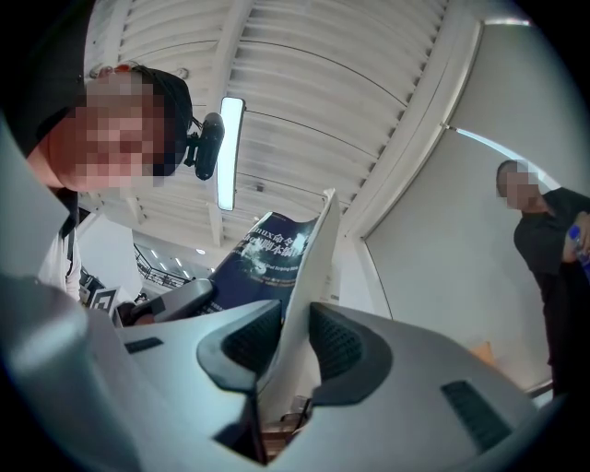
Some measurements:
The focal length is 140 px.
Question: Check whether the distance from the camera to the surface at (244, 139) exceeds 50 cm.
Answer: yes

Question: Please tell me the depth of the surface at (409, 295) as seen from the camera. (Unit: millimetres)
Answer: 1013

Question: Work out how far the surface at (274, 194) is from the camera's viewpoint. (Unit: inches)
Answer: 69.8

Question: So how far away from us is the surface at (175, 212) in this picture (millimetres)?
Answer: 1934

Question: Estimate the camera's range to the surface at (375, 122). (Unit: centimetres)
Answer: 111.3

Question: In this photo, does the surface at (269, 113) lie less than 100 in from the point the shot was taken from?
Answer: yes

